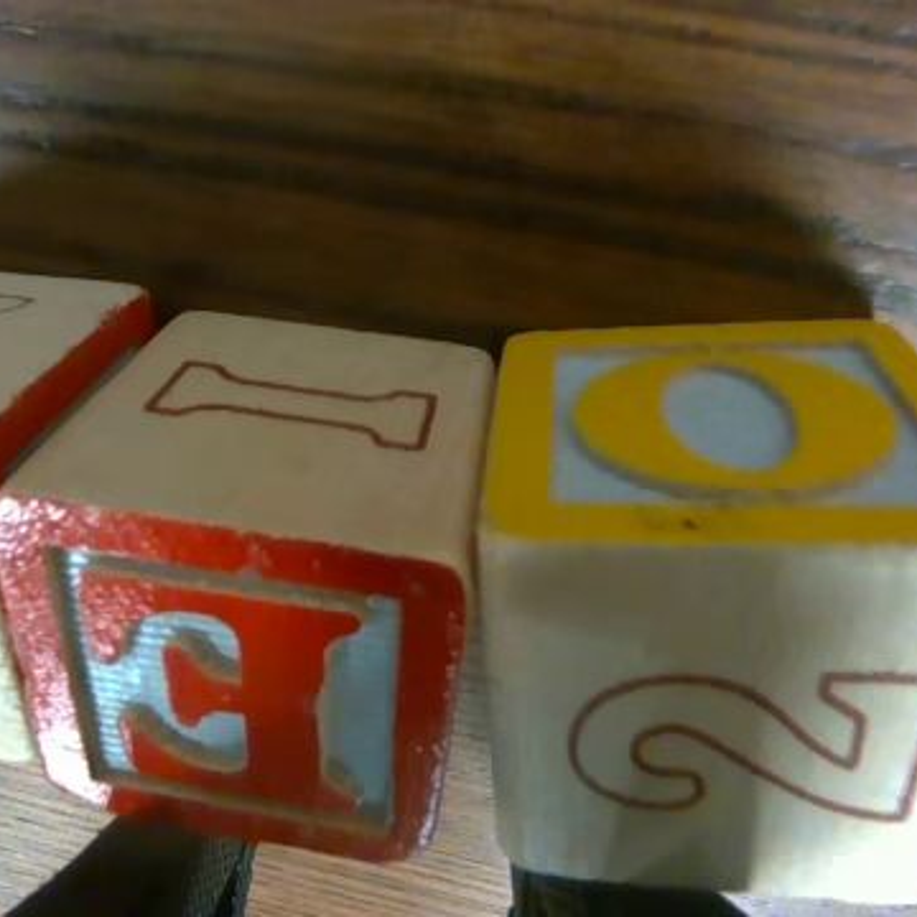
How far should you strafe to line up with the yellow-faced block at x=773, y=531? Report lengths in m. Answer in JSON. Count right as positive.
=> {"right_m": 0.022}
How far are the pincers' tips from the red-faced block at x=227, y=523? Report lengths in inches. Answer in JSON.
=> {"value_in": 2.2}
